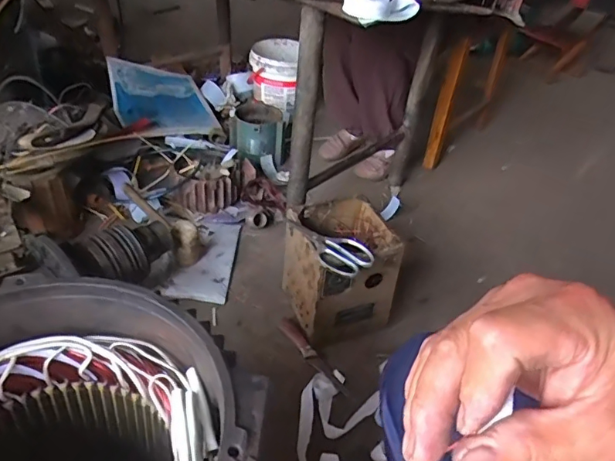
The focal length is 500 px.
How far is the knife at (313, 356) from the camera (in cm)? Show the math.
Edge pixels: (281, 319), (347, 394)
Physical span parallel to the image plane ≈ 21.1 cm
Span in pixels = √((347 − 281)² + (394 − 319)²) = 100 px
Distance = focal length × physical span / span in pixels = 500 × 21.1 / 100 = 105.5 cm
